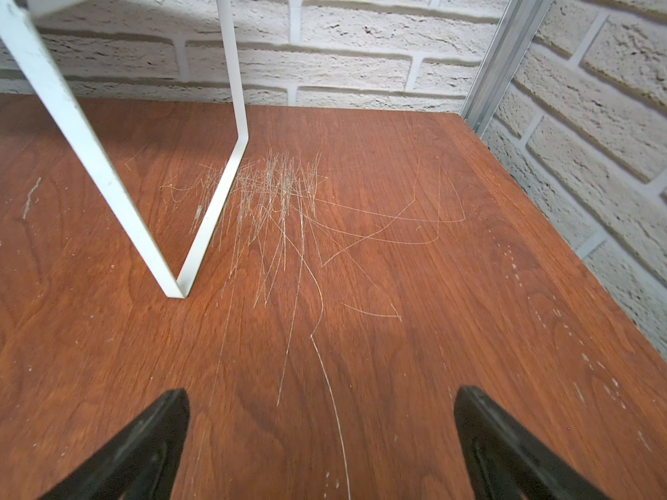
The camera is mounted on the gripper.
Estimate how far from the lens the spot at (620, 103) is.
approximately 26.7 cm
Please report the distance between the lens and the spot at (25, 394).
approximately 14.4 cm
Estimate the real-world distance between the spot at (166, 472) and the spot at (111, 265).
approximately 16.4 cm
Compute the depth of the spot at (262, 272) in camera coordinates.
approximately 21.0 cm
Judge whether the spot at (166, 472) lies more than 14 cm away from the camera.
no
What's the z-distance of the spot at (111, 265) from the camera?
approximately 19.6 cm
